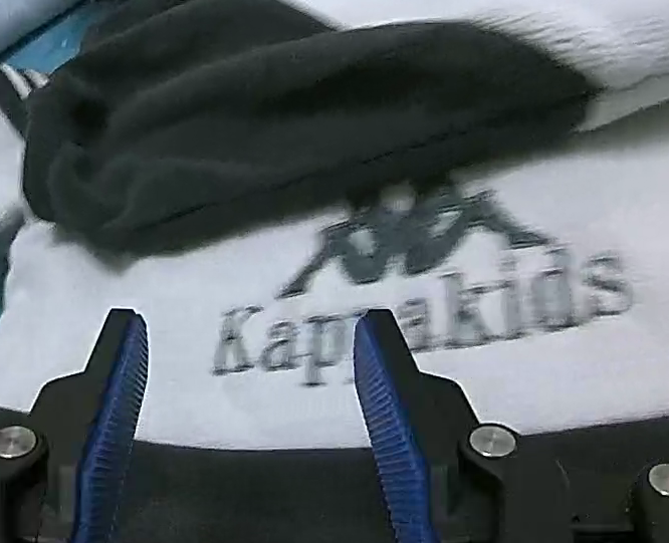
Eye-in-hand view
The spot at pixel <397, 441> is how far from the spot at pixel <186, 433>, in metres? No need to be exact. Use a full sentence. The spot at pixel <186, 433> and the spot at pixel <397, 441> sit about 0.12 m from each other.
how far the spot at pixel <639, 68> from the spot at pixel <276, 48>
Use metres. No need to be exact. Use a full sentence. A string stretched from the spot at pixel <639, 68> to the spot at pixel <276, 48> would measure 0.13 m.
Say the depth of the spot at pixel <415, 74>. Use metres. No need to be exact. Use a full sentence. From the lens, the spot at pixel <415, 74> is about 0.17 m away.
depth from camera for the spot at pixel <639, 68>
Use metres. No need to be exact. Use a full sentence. Relative to the camera, the spot at pixel <639, 68> sits at a depth of 0.14 m.
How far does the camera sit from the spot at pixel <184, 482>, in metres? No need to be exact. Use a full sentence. The depth of the spot at pixel <184, 482> is 0.18 m.
